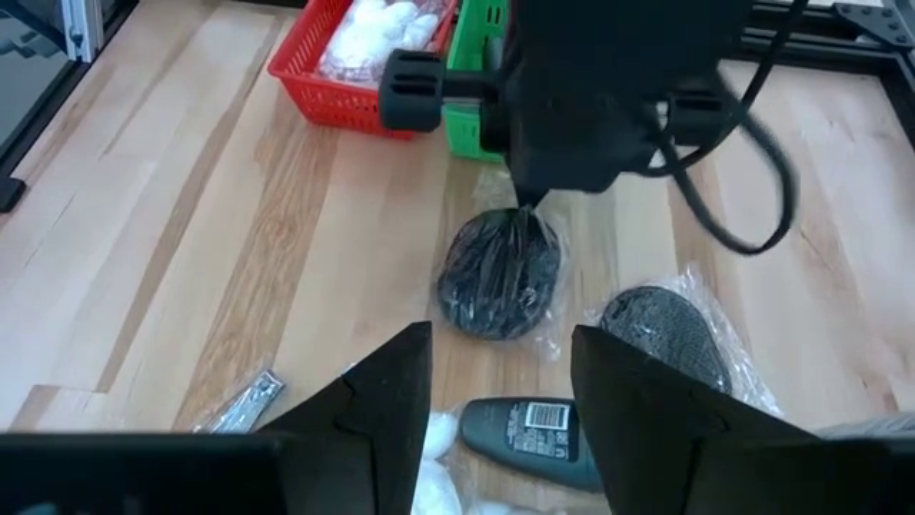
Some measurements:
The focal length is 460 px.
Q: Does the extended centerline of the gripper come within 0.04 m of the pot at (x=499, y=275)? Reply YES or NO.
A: NO
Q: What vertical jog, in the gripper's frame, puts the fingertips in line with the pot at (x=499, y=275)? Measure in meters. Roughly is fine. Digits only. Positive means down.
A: 0.06
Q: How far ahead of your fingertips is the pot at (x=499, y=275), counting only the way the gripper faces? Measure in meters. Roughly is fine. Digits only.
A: 0.17
